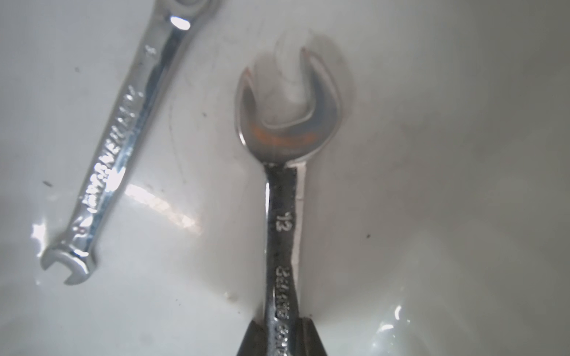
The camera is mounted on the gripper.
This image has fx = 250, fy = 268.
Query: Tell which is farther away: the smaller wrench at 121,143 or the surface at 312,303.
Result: The surface at 312,303.
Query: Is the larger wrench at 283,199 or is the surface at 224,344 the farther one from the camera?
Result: The surface at 224,344.
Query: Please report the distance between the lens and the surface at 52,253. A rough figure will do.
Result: Approximately 3 inches.
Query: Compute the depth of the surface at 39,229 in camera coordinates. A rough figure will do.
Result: Approximately 3 inches.
